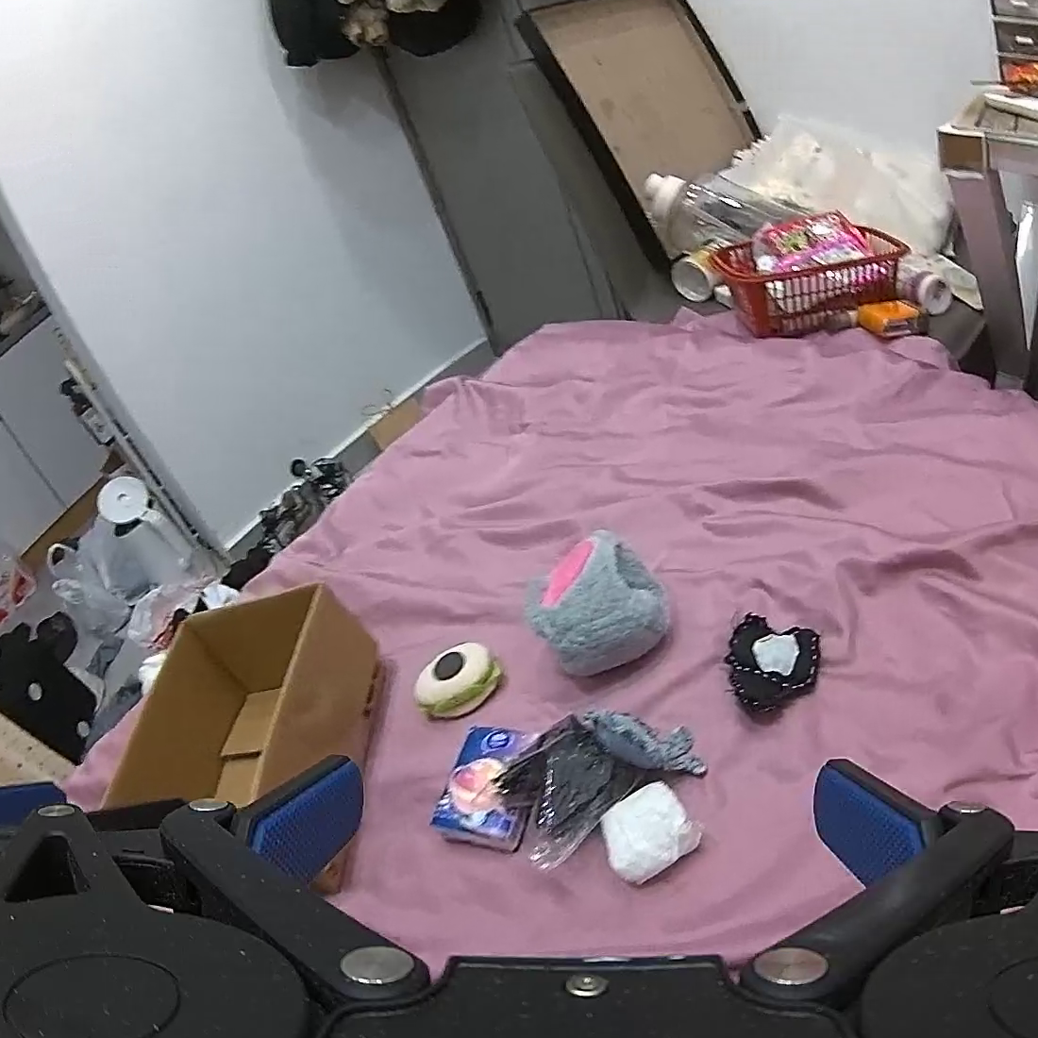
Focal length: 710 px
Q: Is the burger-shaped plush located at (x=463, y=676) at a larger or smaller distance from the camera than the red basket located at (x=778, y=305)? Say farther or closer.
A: closer
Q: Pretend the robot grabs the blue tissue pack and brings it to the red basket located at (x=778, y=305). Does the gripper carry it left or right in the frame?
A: right
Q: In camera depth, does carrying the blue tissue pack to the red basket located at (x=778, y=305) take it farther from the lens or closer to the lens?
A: farther
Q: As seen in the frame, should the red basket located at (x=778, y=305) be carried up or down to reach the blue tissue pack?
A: down
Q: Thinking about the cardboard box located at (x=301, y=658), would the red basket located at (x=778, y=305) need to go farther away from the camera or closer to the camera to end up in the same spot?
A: closer
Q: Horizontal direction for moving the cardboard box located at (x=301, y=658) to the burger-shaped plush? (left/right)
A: right
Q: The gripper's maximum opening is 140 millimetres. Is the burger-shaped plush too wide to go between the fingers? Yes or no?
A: no
